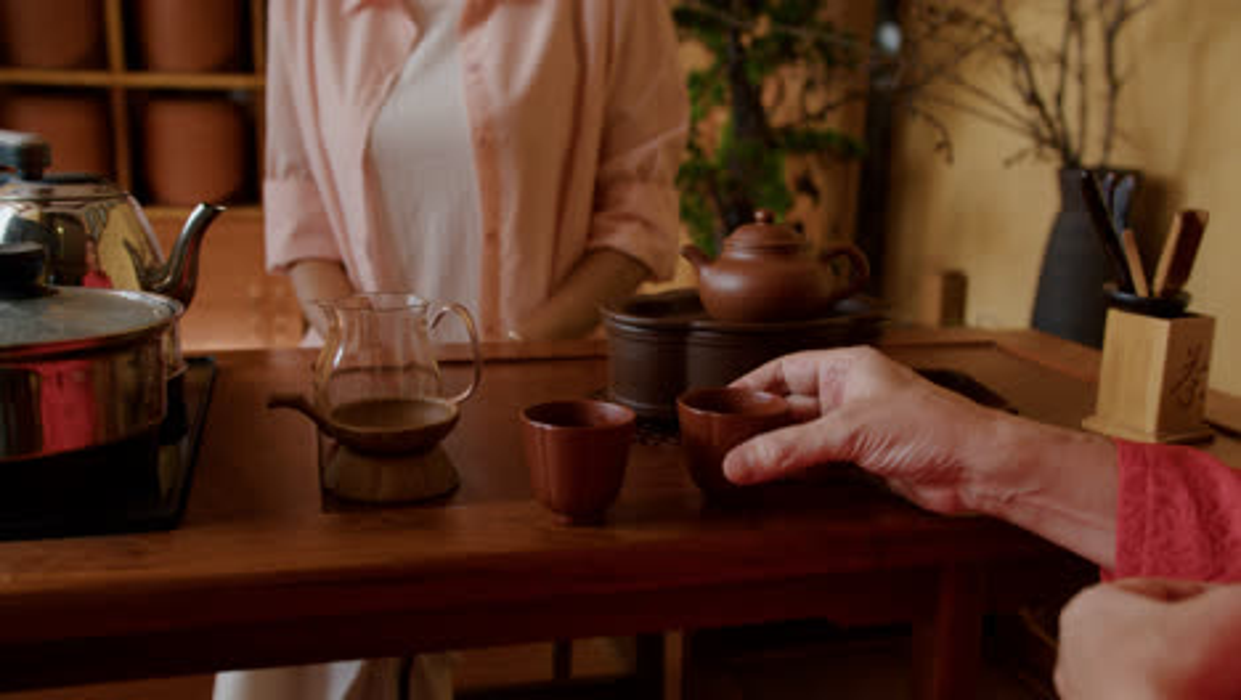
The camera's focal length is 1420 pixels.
The estimated width of the small clay cup at (576, 457) is 60 millimetres.
Tip to tip, the ceramic vase at (1075, 269) measures about 225 millimetres.
The real width of the wooden utensil holder is roughly 76 millimetres.
The real width of the glass teapot at (385, 353) is roughly 106 millimetres.
Measured across, the ceramic vase at (1075, 269) comes to 95 millimetres.
Between the small clay cup at (576, 457) and the wooden utensil holder, the lens is nearest to the small clay cup.
Physically, the clay teapot at (775, 274) is about 121 millimetres in length.
